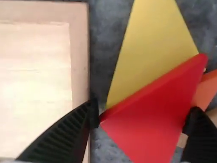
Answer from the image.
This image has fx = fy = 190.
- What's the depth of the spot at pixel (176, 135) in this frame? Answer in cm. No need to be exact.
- 11 cm
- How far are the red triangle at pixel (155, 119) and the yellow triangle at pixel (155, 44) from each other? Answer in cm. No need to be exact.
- 4 cm
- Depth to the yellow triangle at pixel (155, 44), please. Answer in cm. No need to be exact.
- 10 cm
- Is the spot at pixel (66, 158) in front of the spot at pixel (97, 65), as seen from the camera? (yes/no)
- yes
